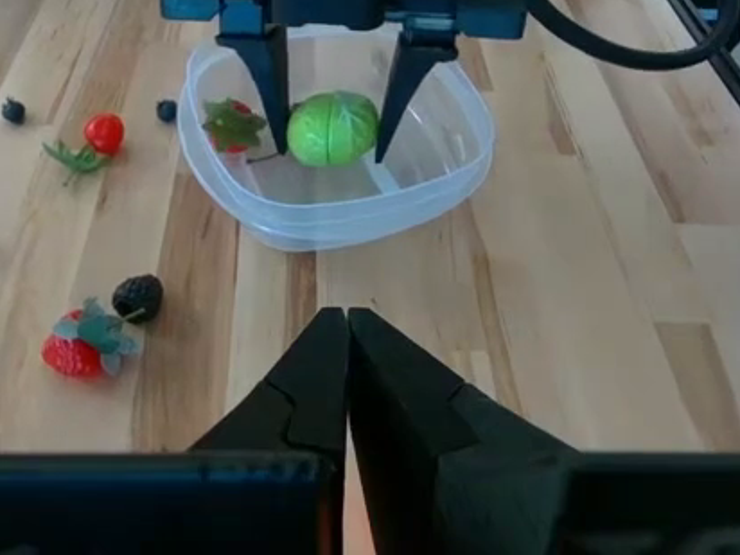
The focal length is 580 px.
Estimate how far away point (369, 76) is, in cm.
43.1
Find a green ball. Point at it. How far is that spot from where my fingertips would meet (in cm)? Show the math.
Where the fingertips would meet: at (357, 339), depth ≈ 11.0 cm
Green ball: at (331, 130), depth ≈ 31.1 cm
Forward = object depth - fingertip depth = 31.1 - 11.0 = 20.1 cm
Right of the fingertips ≈ 0.5 cm
Down from the fingertips ≈ -7.6 cm
Distance = sqrt(forward^2 + right^2 + down^2) = sqrt(20.1^2 + 0.5^2 + (-7.6)^2) = 21.5 cm
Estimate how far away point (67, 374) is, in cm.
27.6
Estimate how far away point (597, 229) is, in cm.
35.3
